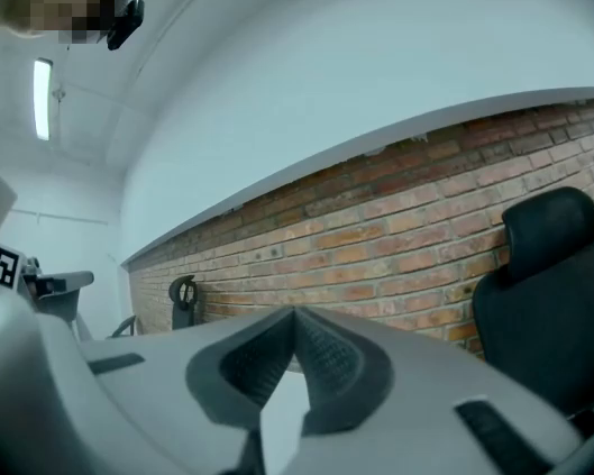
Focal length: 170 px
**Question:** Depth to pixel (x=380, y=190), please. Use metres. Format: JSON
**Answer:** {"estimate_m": 0.485}

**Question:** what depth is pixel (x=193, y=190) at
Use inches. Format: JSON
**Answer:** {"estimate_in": 29.1}

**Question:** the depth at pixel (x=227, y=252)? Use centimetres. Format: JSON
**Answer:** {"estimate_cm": 80.2}

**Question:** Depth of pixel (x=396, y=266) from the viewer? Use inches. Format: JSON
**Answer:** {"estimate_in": 18.0}

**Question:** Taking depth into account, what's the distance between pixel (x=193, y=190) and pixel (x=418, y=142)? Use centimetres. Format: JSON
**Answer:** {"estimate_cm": 96.3}

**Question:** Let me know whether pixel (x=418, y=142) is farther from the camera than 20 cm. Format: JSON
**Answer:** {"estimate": true}

